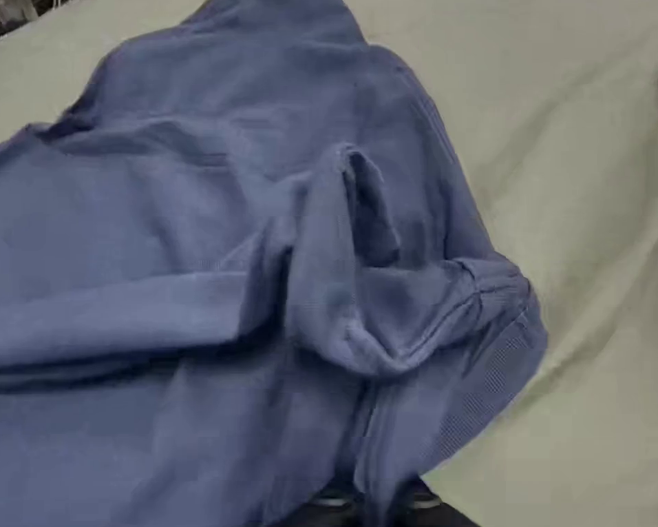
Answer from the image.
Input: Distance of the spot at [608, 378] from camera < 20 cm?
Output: yes
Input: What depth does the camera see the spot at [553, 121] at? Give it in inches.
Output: 7.0 in
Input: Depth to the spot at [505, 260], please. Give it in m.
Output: 0.132 m
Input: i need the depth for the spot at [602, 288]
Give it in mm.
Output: 122 mm
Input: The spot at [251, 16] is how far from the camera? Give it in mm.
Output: 214 mm
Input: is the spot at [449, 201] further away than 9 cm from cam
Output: yes
